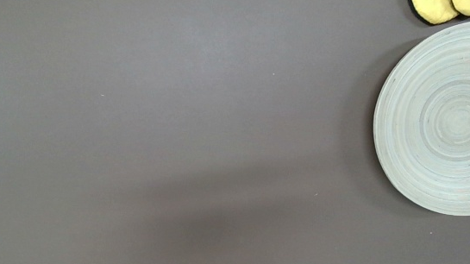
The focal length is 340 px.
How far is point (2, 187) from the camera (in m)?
0.57
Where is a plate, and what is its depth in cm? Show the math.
Pixel: (430, 106)
Edge pixels: (429, 37), (429, 209)
Apparent size = 209 − 37 = 172 px
True size ≈ 27.1 cm
Distance = focal length × true size / apparent size = 340 × 27.1 / 172 = 53.6 cm
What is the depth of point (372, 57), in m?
0.53
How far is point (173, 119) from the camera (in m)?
0.55
